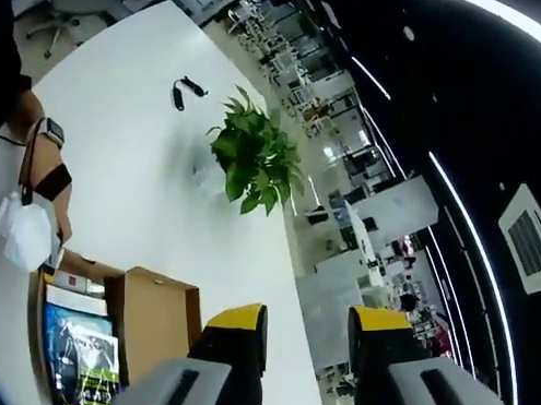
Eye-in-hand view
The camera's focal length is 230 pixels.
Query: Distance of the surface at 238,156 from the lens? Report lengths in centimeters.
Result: 61.1
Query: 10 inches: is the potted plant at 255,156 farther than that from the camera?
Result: yes
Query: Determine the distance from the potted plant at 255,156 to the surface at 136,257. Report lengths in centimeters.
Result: 40.1
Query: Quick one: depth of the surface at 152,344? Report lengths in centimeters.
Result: 31.9
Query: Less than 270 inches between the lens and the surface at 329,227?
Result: yes
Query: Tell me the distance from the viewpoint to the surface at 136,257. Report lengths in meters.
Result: 0.451
